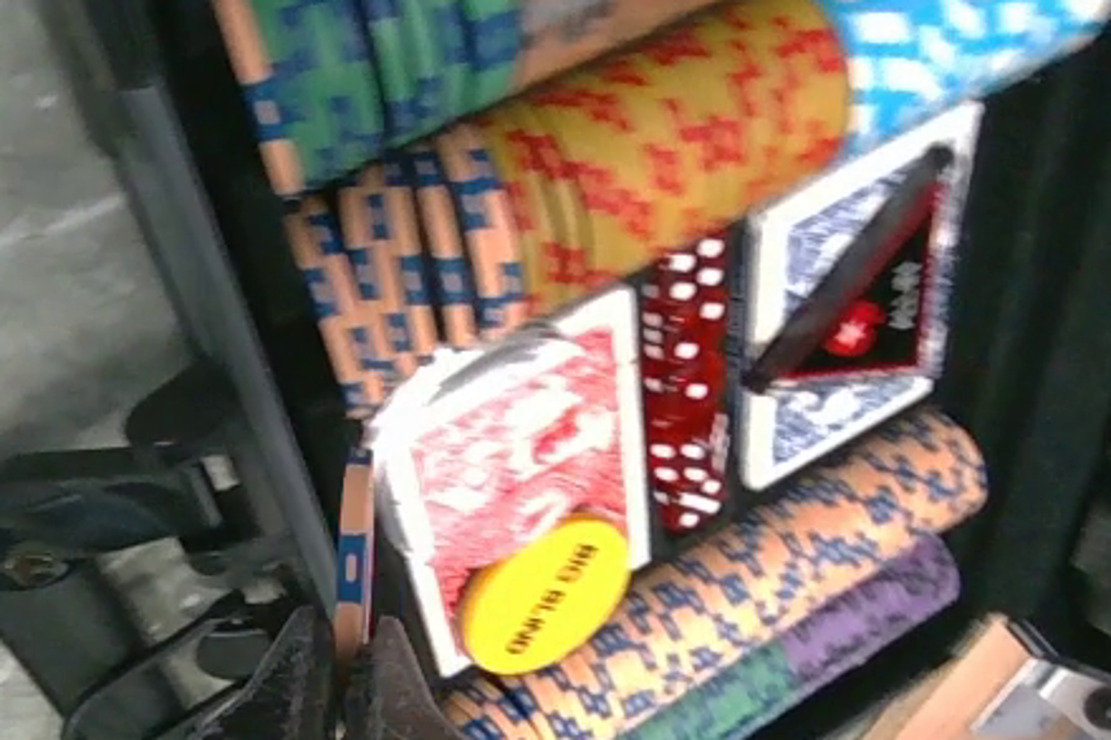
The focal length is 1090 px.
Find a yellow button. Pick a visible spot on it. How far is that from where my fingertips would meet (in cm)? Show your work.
Where the fingertips would meet: at (356, 632), depth ≈ 14.9 cm
Yellow button: at (541, 599), depth ≈ 26.8 cm
Ahead = object depth − fingertip depth = 26.8 − 14.9 = 11.9 cm
Right of the fingertips ≈ 4.0 cm
Down from the fingertips ≈ 0.6 cm
Straight-line distance = √(ahead² + right² + down²) = √(11.9² + 4.0² + 0.6²) = 12.6 cm
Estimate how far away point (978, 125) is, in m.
0.257
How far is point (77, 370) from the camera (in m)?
0.209
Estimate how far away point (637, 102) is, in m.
0.190
